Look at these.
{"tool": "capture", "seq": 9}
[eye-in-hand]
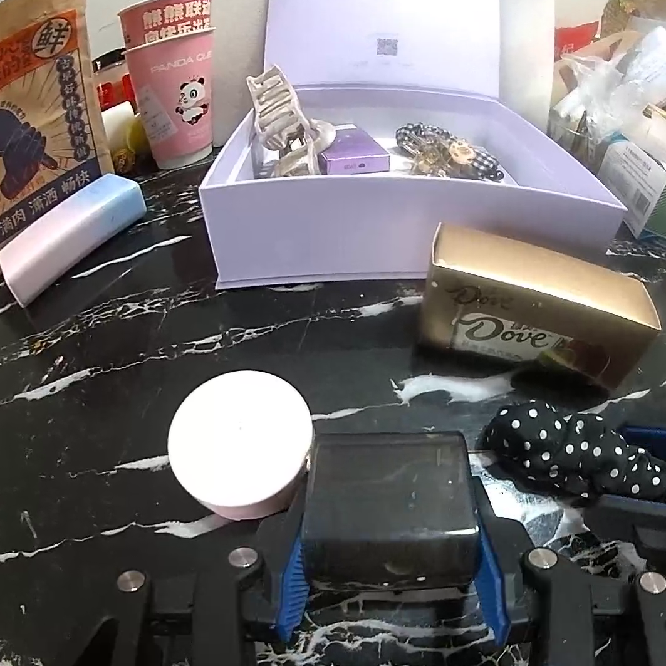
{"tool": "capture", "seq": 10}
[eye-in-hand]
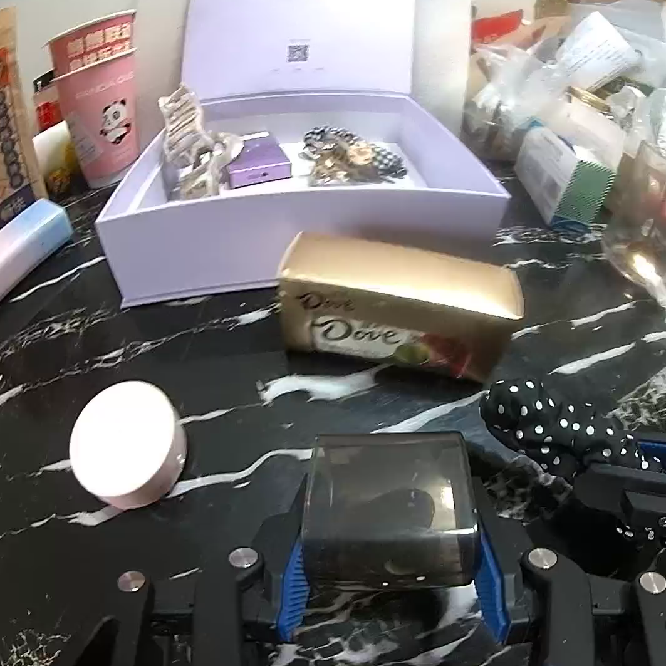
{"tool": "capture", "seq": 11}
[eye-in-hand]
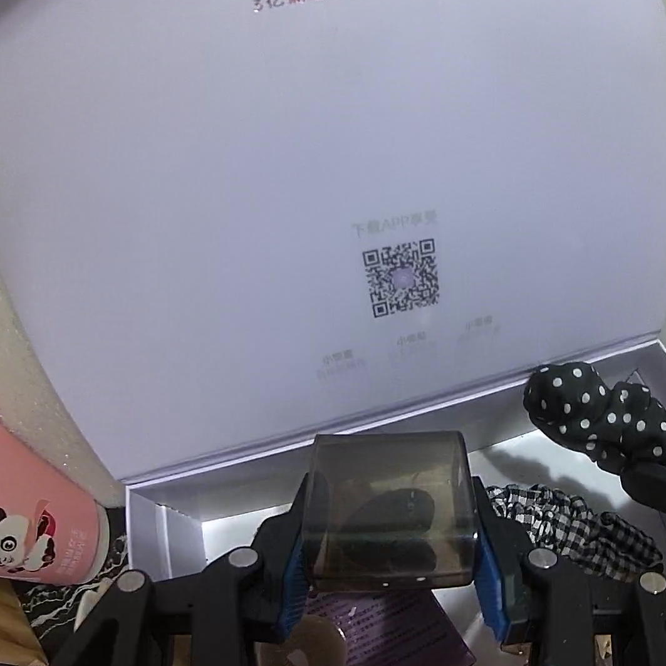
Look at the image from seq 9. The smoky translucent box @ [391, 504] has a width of 0.044 m.
